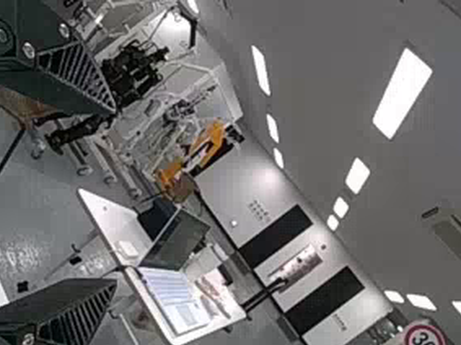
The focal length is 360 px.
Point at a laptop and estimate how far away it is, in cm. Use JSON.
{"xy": [183, 231], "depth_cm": 124.2}
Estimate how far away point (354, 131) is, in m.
4.37
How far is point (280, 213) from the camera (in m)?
8.81
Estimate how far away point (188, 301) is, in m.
1.28
